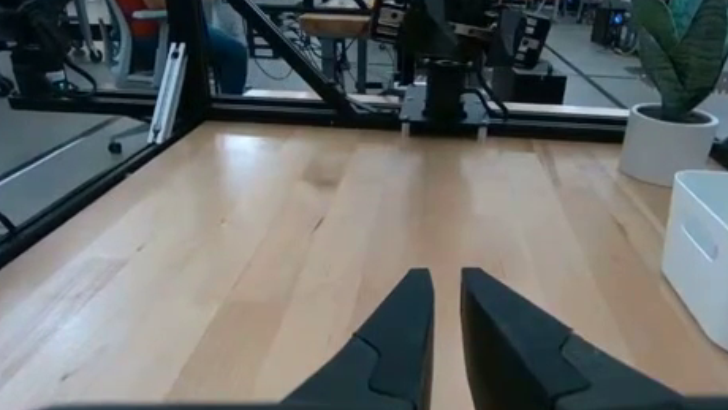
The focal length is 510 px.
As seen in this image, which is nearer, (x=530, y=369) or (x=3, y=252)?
(x=530, y=369)

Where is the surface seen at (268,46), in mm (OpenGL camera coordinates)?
(-131, 219, -722)

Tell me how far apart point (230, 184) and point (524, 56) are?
0.342 meters

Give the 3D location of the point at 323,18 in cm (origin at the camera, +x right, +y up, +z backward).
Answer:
(-13.9, 65.6, -181.5)

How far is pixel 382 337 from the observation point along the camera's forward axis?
0.242 feet

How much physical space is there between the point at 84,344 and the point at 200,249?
120 millimetres

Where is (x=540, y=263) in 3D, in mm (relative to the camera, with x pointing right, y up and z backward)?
(149, -49, -421)

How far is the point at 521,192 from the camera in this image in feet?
1.791

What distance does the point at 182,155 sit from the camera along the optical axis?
0.629 meters

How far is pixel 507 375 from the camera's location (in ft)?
0.253

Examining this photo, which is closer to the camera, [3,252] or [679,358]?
[679,358]

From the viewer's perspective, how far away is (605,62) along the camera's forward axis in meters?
3.744

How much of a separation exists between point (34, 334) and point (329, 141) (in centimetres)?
40.7

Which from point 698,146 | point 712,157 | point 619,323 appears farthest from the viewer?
point 712,157

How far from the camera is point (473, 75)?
69.2 cm

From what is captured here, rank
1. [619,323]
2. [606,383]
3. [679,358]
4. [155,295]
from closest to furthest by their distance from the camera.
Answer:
1. [606,383]
2. [679,358]
3. [619,323]
4. [155,295]

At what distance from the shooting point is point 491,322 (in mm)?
84

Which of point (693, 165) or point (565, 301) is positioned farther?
point (693, 165)

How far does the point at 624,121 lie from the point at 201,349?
25.67 inches

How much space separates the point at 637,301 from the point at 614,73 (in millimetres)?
3618

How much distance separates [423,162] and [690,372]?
373 mm

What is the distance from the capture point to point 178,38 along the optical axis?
28.64 inches

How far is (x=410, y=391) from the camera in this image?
6.0cm
